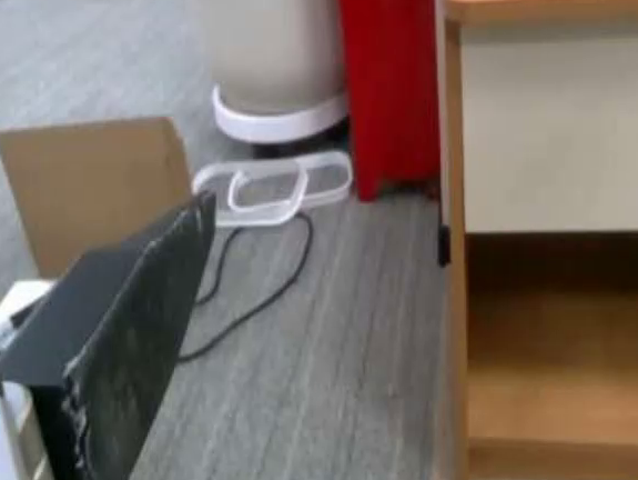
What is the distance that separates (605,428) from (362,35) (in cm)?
60.5

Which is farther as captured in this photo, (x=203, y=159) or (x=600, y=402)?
(x=203, y=159)

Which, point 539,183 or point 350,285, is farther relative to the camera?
point 350,285

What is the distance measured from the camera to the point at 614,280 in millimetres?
703

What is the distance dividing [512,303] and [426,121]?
0.368 metres

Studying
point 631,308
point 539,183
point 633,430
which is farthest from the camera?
point 631,308

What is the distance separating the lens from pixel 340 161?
1.157 meters

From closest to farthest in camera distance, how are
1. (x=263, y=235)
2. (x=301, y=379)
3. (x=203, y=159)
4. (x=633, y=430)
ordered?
(x=633, y=430) → (x=301, y=379) → (x=263, y=235) → (x=203, y=159)

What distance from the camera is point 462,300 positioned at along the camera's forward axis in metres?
0.522

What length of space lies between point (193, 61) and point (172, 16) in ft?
1.532

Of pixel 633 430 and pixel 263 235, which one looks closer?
pixel 633 430

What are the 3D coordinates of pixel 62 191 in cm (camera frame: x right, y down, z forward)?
(-42.7, -6.3, 97.0)

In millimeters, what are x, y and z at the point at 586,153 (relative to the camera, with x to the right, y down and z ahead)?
(215, -52, 413)

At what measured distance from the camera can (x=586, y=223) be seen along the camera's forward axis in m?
0.444

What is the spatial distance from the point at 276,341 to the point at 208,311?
0.140m

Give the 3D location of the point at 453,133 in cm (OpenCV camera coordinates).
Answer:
(11.0, -6.5, 43.4)

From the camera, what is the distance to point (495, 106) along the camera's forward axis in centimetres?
41.1

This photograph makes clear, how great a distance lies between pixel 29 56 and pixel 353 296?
5.540 feet

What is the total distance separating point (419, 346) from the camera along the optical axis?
790 mm

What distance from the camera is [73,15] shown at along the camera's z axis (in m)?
2.364

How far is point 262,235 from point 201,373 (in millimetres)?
270

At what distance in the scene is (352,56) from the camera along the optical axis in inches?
37.31

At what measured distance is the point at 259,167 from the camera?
118.5 cm
